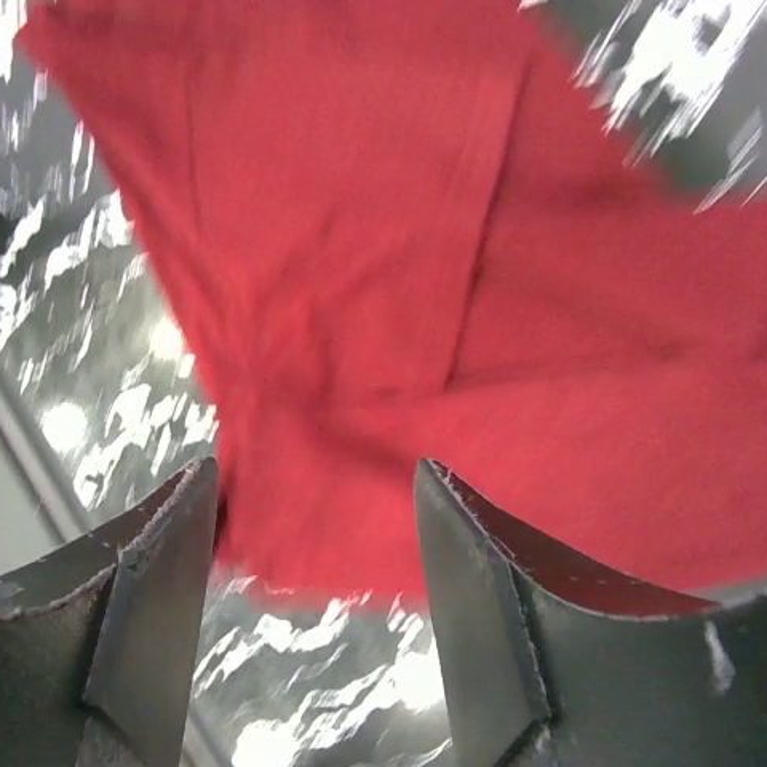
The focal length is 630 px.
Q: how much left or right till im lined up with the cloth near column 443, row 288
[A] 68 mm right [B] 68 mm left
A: [A]
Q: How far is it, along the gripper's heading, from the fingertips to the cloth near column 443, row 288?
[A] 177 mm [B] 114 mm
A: [A]
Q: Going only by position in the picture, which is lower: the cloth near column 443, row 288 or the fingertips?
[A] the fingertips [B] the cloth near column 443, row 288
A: [A]
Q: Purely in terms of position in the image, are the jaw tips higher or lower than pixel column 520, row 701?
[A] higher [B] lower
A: [A]
